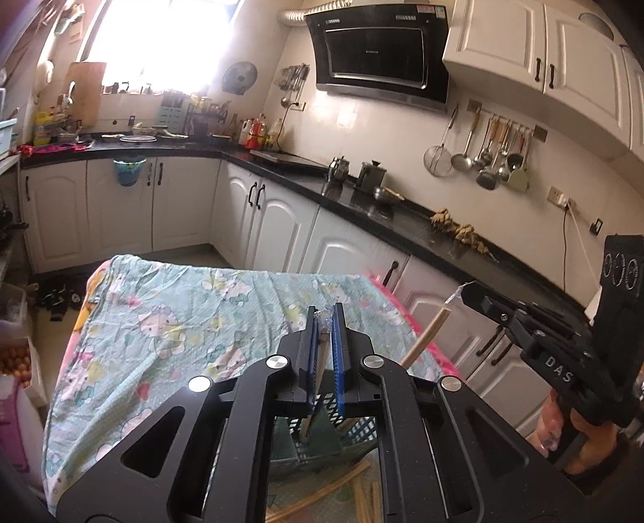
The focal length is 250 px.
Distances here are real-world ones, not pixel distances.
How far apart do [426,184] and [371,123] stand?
0.50 metres

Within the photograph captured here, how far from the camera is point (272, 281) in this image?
611 millimetres

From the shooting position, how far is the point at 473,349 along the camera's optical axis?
2.044ft

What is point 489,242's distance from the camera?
0.99 m

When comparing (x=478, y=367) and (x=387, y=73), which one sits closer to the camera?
(x=478, y=367)

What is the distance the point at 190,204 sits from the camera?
132.6cm

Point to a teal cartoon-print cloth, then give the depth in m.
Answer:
(161,322), 0.377 m

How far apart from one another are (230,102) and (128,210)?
1.16 meters

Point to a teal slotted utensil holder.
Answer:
(362,433)

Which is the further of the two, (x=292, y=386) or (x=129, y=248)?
(x=129, y=248)

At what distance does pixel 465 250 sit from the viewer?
2.742 feet

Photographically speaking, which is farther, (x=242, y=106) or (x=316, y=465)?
(x=242, y=106)

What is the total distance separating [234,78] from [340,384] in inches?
83.93

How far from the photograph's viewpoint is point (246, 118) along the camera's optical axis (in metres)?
1.75

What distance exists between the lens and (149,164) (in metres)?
1.01

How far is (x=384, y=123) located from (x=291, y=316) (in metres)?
1.22

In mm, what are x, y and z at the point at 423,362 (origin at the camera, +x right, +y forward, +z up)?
(225, 481, -234)

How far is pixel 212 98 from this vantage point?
1.48 m

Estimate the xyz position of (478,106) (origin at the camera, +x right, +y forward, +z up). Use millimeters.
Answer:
(783, 885, 752)

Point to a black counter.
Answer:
(403, 217)
